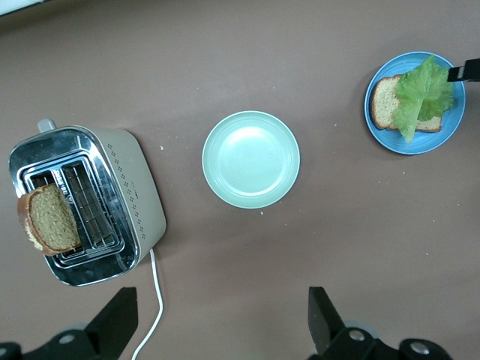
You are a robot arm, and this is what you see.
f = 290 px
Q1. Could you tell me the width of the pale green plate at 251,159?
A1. 0.198 metres.

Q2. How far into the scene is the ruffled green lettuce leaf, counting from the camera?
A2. 0.543 metres.

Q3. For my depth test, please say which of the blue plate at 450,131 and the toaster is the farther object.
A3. The blue plate.

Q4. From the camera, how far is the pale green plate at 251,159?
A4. 0.607 metres.

